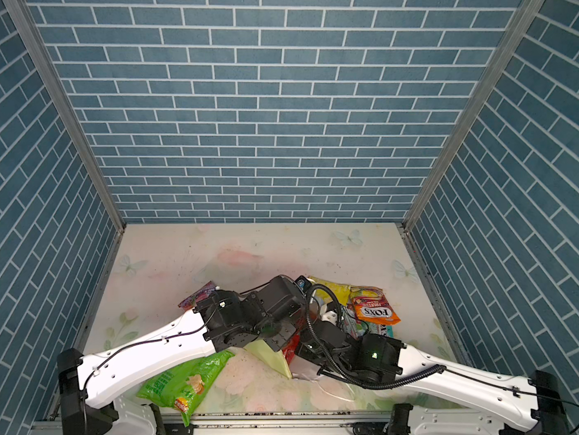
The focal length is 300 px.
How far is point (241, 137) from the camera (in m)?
0.974
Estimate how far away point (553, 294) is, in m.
0.667
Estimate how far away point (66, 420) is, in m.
0.374
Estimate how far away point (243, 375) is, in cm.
85.3
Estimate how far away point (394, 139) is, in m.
0.990
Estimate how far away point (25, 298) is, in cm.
75.3
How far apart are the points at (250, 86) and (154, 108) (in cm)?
29.3
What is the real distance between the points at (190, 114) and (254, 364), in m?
0.769
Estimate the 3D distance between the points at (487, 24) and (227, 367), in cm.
112.1
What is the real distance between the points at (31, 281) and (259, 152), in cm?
76.0
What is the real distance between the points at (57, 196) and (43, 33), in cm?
40.8
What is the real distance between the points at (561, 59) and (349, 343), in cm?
76.9
